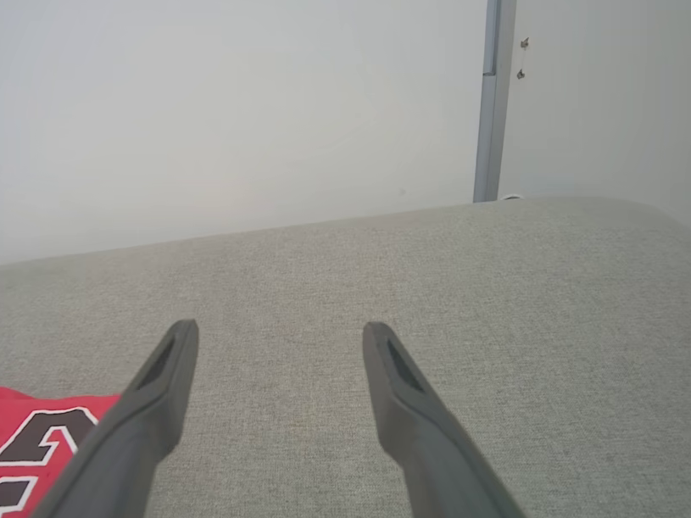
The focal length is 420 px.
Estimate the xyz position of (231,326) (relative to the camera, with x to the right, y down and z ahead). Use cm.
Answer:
(-8.5, 5.2, 30.8)

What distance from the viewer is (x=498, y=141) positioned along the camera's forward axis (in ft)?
2.219

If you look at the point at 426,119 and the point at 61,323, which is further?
the point at 426,119

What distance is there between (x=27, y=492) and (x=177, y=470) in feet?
0.242

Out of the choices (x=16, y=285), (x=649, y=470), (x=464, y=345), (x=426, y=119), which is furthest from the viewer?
(x=426, y=119)

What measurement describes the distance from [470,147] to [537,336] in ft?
1.266

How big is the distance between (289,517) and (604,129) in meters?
0.728

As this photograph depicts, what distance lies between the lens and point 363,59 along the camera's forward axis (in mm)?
543

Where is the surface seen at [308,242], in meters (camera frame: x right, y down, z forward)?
(-0.037, -0.015, 0.415)

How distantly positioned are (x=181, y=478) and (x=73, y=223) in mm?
558

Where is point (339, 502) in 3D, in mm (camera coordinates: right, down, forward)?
(-3, 119, 206)

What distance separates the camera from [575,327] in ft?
0.966

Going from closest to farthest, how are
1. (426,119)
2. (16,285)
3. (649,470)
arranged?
(649,470), (16,285), (426,119)

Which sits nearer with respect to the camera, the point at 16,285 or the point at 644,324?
the point at 644,324

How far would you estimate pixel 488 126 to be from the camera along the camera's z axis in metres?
0.634

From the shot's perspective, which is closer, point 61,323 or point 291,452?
point 291,452

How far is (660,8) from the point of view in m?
0.620

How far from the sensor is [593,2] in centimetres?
60.7

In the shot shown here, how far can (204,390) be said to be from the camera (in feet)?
0.849

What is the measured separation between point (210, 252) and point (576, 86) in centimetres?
58.6

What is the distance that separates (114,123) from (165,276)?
1.010ft

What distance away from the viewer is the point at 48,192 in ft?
1.921

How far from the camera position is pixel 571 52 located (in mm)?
641
